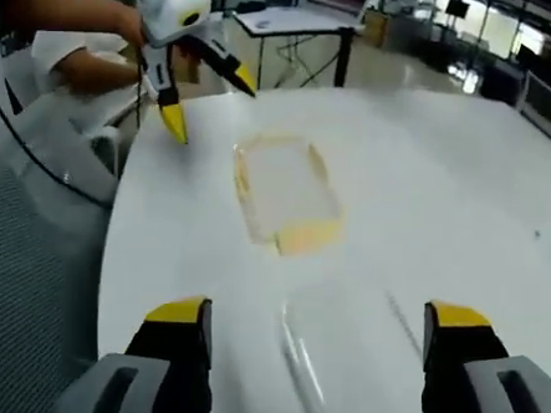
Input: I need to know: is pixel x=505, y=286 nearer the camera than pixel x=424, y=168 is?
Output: yes
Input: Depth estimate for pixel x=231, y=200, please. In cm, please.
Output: 30.7cm
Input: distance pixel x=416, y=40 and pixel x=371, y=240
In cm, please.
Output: 528.2cm
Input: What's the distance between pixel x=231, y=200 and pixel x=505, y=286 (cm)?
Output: 34.5cm
